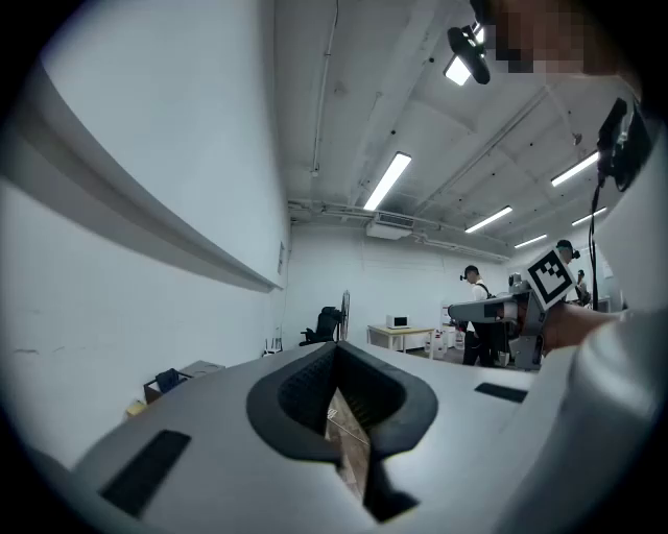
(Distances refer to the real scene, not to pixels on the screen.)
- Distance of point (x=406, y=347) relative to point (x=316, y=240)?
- 3.37 m.
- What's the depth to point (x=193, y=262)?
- 0.73 m.
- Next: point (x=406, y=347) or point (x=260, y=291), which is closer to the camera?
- Point (x=260, y=291).
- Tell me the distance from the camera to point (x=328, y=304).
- 3.31 m.
